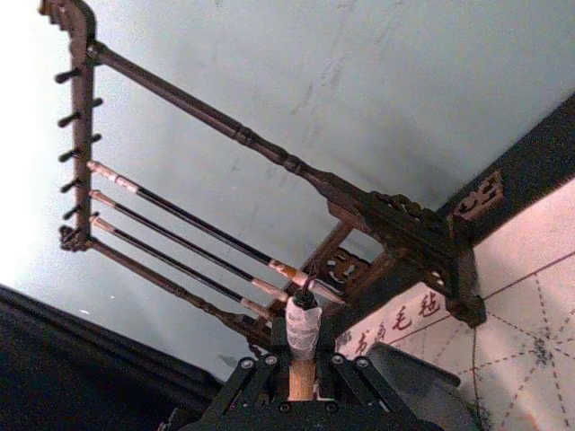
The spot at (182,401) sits 937 mm from the camera.
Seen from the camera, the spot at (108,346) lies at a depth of 958 mm.
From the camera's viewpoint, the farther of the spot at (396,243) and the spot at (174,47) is the spot at (174,47).
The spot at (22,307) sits 957 mm from the camera.
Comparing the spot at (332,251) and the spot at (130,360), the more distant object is the spot at (130,360).
